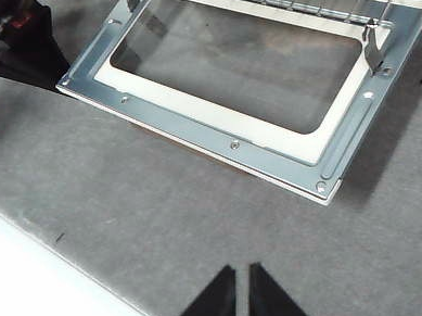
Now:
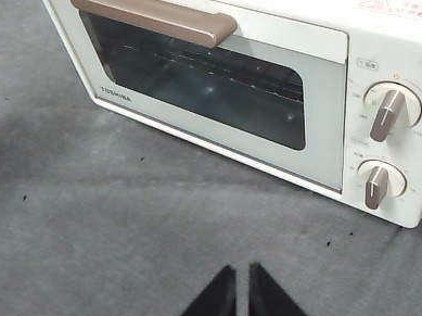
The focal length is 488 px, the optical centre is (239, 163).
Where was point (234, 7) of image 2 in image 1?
out of view
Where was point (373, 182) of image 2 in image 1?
out of view
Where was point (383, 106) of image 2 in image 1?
out of view
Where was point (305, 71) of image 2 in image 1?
out of view
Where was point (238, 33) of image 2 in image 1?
out of view
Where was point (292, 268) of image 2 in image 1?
[382, 114]
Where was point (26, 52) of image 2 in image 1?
out of view
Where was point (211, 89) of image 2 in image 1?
out of view
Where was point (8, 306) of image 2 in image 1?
[108, 189]
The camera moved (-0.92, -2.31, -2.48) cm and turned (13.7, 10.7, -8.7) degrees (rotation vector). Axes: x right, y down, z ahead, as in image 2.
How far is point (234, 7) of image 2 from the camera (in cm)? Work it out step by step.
Match in image 1: out of view, so can't triangulate
Depth ≈ 33.1 cm
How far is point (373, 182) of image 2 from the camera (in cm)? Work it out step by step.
Match in image 1: out of view, so can't triangulate
Depth ≈ 34.7 cm
